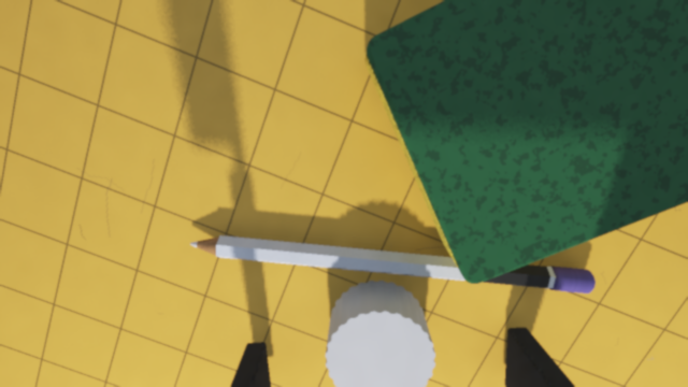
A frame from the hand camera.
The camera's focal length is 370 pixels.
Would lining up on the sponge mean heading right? Yes
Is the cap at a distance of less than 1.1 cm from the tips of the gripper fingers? No
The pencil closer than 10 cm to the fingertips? Yes
